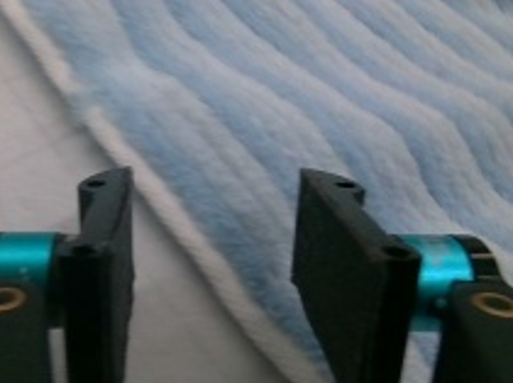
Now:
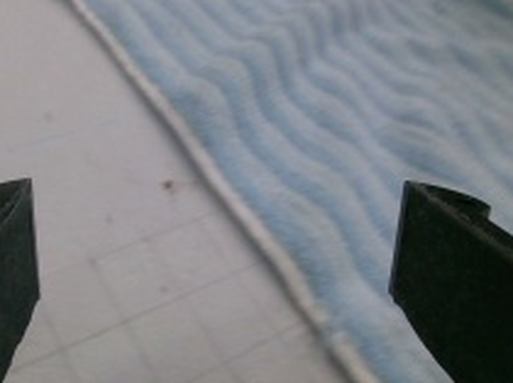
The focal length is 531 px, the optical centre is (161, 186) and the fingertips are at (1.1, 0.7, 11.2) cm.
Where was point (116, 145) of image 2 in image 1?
out of view
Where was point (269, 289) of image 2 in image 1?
[42, 92]
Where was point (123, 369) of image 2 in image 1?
out of view
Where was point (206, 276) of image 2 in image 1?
out of view
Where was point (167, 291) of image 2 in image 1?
out of view
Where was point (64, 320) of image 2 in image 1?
out of view
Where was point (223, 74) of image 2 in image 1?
out of view
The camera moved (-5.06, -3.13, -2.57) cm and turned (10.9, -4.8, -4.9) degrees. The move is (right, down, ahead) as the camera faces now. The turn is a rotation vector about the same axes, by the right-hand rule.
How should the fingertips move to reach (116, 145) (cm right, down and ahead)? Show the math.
Match in image 1: out of view, so can't triangulate
Depth by eye ~ 20.4 cm
Right of the camera = (x - centre x) * depth / focal length = (116 - 161) * 20.4 / 531 = -1.7 cm
Down from the camera = (y - centre y) * depth / focal length = (145 - 186) * 20.4 / 531 = -1.6 cm
Offset = (right, down, depth) - fingertips = (-1.7, -1.6, 20.4) - (1.1, 0.7, 11.2) = (-2.8, -2.3, 9.2) cm
If I closed now, would that point be between the fingertips? no
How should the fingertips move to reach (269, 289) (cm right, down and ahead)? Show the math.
Match in image 1: (42, 92)
Lens distortion: small
Without the rotation = (42, 92) rotated by (-10.9, 4.8, 4.9) degrees = (94, 187)
Shift in x = 94 - 269 = -175 px
Pixels from centre = 94 - 161 = -67 px
Depth = (focal length * move right - pixels from centre * move ahead) / shift = (531 * (-5.06) - (-67) * (-2.57)) / (-175) = (-2686.86 - 172.19) / (-175) = -2859.05 / (-175) = 16.3 cm
Right of the camera = (x - centre x) * depth / focal length = (269 - 161) * 16.3 / 531 = 3.3 cm
Down from the camera = (y - centre y) * depth / focal length = (289 - 186) * 16.3 / 531 = 3.2 cm
Offset = (right, down, depth) - fingertips = (3.3, 3.2, 16.3) - (1.1, 0.7, 11.2) = (2.2, 2.5, 5.1) cm
If I closed now, would that point be between the fingertips? no
